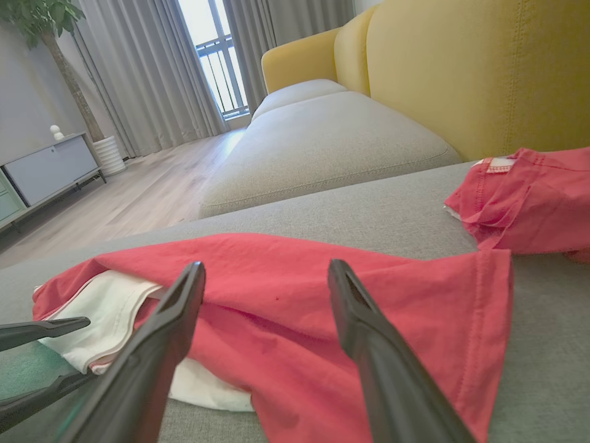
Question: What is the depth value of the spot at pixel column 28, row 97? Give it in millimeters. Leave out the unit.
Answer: 2442

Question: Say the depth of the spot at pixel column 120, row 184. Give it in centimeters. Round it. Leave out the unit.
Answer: 256

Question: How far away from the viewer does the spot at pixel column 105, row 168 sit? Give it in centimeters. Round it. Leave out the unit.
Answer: 296

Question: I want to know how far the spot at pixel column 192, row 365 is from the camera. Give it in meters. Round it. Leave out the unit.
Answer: 0.20

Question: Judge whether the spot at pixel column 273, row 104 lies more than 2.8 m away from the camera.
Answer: no

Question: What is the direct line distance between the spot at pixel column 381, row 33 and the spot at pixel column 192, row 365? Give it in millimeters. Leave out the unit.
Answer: 1264

